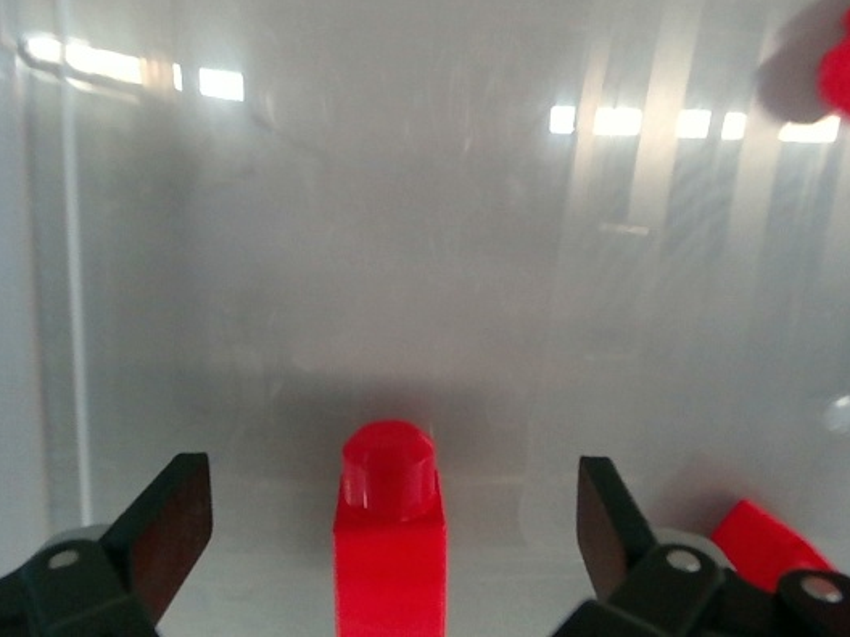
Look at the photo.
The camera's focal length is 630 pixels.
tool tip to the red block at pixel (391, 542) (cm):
1.5
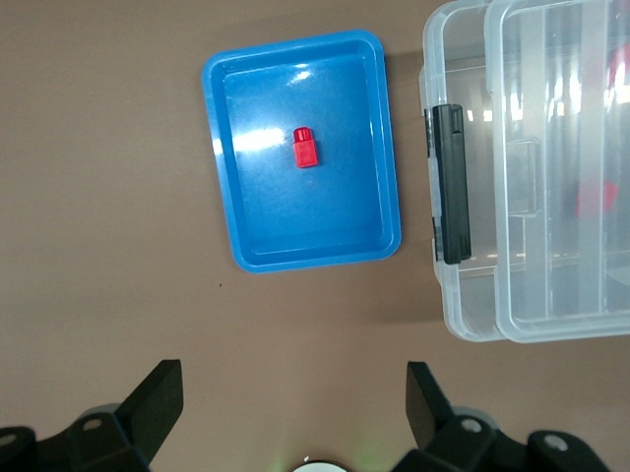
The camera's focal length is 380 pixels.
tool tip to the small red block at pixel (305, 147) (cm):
44.4
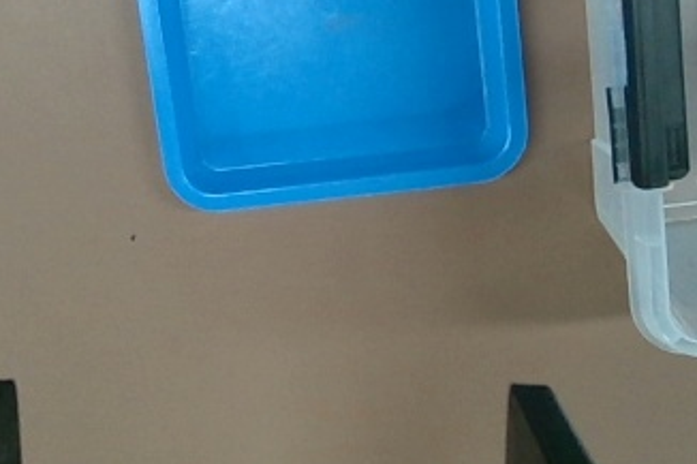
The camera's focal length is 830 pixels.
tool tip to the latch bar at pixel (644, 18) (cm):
34.8
